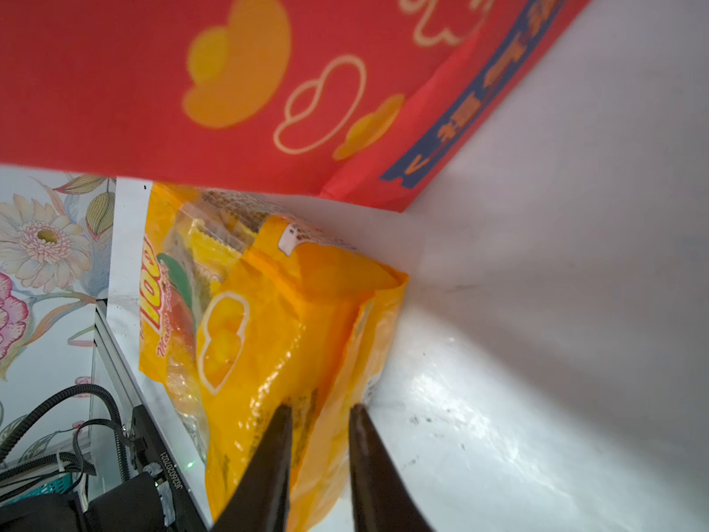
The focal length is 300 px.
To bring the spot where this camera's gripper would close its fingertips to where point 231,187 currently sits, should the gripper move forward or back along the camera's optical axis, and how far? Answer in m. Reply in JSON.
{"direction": "back", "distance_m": 0.030}

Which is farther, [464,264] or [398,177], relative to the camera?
[464,264]

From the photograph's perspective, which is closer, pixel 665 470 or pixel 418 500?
pixel 665 470

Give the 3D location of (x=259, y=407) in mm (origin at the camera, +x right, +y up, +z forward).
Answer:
(-32, -43, 96)

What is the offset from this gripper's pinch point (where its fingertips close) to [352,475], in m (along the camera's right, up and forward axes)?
(0.012, -0.011, -0.006)

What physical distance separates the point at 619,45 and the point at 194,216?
0.530 ft

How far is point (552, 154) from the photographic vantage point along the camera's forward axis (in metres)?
0.108

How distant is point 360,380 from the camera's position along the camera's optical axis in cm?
12.0

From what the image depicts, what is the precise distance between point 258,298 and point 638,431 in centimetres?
12.5

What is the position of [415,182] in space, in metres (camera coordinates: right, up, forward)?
(0.022, 0.029, 0.112)

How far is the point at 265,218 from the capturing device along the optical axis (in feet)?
0.394

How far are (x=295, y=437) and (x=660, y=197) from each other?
12.9cm

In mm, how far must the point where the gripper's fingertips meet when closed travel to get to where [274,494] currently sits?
32

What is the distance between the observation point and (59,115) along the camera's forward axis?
0.034 meters

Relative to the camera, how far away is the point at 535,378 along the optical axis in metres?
0.116

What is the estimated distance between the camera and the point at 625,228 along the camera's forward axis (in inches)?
3.95

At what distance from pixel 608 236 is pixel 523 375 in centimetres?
5.1

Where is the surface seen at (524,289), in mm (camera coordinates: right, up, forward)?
(60, -7, 116)

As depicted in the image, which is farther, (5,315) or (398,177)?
(5,315)

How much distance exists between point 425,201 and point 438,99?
0.058 meters

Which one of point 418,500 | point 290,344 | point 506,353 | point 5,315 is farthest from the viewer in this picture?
point 5,315

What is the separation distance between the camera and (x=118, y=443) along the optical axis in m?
0.334

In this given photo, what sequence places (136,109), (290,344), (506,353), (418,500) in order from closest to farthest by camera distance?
1. (136,109)
2. (290,344)
3. (506,353)
4. (418,500)

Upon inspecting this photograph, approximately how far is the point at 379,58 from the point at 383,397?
13.6 cm

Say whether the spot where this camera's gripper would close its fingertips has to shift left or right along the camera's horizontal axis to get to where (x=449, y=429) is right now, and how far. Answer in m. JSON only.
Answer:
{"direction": "right", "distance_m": 0.053}

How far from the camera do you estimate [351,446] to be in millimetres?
86

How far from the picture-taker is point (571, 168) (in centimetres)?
10.6
